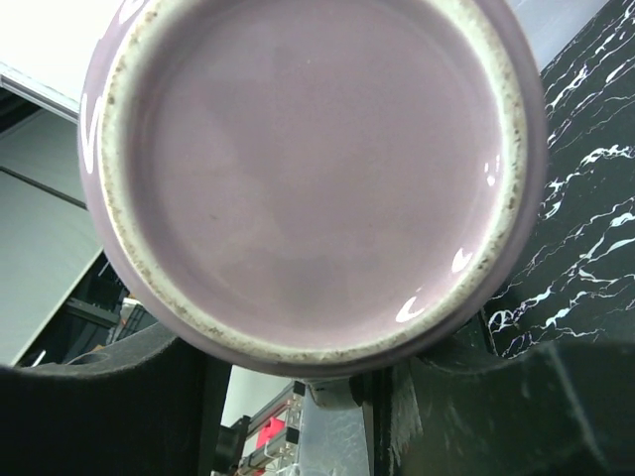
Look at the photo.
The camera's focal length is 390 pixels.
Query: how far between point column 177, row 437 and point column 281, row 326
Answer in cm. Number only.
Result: 3.2
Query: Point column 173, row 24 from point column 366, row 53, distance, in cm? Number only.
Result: 3.2
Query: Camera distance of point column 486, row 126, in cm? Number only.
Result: 6.7
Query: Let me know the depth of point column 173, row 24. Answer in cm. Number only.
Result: 6.3
